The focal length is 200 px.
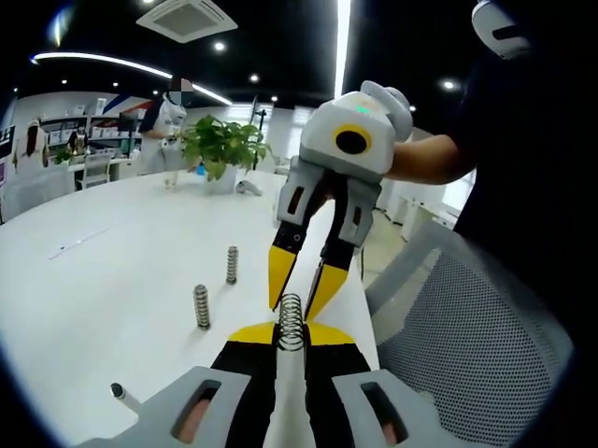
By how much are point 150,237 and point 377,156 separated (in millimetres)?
423

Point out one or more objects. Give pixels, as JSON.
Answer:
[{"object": "grey mesh chair", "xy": [458, 317]}, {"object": "bare pin", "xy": [118, 391]}, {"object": "spring", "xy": [291, 315]}]

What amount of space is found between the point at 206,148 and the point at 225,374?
783 millimetres

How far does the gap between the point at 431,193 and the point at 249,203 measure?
4.093m

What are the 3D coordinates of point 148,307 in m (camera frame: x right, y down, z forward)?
(-0.183, 0.095, 0.182)

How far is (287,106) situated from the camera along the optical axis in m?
4.206

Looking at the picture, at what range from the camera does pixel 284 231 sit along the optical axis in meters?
0.153

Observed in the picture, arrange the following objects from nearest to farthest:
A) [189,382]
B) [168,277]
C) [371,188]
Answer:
[189,382] < [371,188] < [168,277]

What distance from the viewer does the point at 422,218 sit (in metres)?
2.830

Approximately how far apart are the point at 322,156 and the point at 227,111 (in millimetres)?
5383

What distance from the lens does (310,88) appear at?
11.388 feet

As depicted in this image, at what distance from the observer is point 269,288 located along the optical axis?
14.3 cm

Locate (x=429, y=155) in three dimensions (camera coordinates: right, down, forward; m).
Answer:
(0.230, -0.131, 0.262)

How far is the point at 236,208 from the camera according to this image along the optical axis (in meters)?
0.622

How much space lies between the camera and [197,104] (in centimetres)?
401.9

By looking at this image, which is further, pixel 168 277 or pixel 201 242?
pixel 201 242

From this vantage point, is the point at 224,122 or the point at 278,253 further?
the point at 224,122

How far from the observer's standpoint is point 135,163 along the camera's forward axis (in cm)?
207.8
